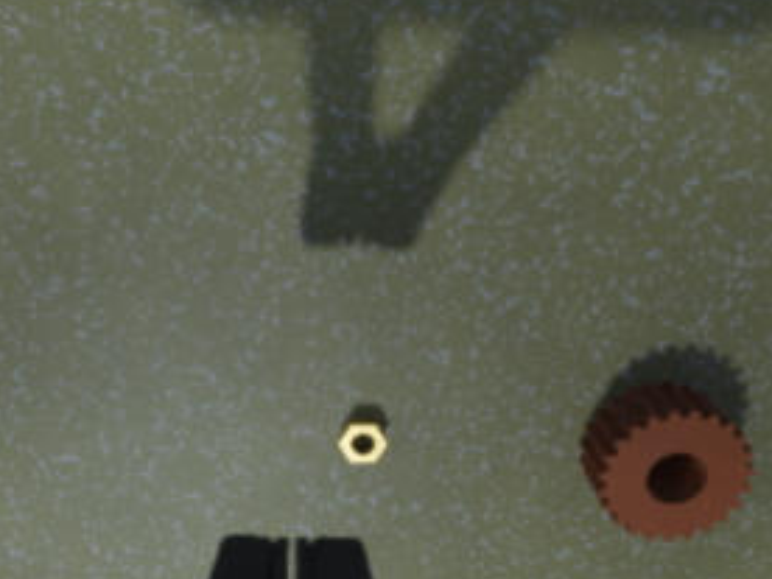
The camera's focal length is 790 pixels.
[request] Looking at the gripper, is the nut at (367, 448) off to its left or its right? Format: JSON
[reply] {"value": "right"}
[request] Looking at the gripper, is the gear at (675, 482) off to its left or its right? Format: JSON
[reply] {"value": "right"}
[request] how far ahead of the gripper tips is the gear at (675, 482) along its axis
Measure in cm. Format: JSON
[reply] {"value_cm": 5.1}
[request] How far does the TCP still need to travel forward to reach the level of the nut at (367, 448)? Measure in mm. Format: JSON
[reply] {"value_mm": 58}
